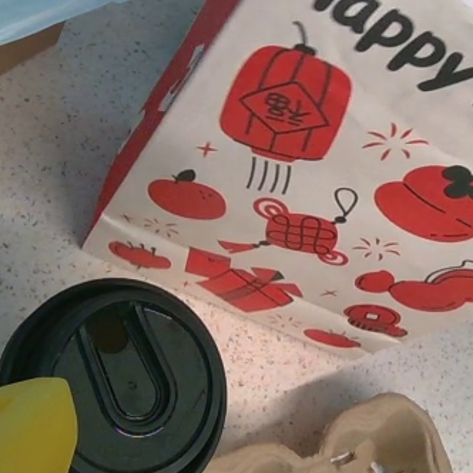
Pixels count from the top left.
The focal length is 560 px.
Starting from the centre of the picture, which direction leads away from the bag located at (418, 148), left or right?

Left.

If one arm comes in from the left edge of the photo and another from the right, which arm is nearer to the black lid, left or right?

Left.

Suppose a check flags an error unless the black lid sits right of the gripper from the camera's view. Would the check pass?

No.

